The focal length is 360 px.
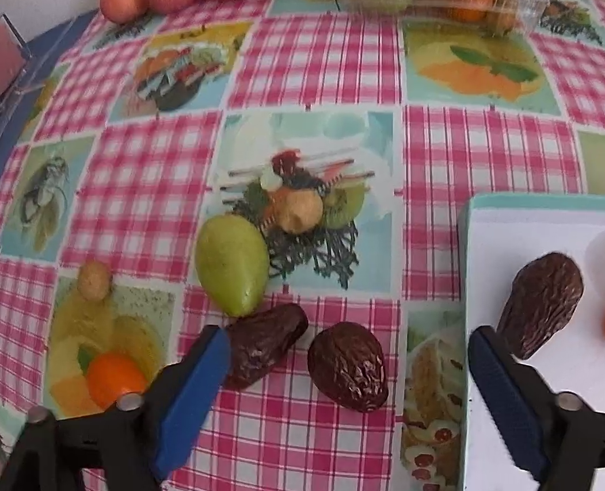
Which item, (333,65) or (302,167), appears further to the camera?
(333,65)

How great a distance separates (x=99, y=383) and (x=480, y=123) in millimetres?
276

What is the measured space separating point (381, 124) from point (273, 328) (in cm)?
14.0

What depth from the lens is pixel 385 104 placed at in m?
0.214

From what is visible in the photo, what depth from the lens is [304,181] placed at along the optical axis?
21.0 centimetres

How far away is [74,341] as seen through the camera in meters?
0.204

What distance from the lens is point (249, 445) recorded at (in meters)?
0.165

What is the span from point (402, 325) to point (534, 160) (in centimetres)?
13.4

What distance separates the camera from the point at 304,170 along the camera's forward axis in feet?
0.696

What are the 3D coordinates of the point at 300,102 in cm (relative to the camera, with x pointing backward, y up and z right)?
(-22.7, 9.7, -0.3)

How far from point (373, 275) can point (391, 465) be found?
0.102 meters

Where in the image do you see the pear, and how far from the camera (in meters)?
(231, 263), 0.164 meters

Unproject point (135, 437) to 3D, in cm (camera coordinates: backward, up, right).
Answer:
(-6.4, -4.2, -3.8)

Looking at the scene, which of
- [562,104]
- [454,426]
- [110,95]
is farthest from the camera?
[110,95]

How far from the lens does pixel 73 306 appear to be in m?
0.213

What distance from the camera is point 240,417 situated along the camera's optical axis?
6.75 inches

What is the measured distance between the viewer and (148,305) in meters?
0.203

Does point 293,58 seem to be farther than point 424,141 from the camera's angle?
Yes
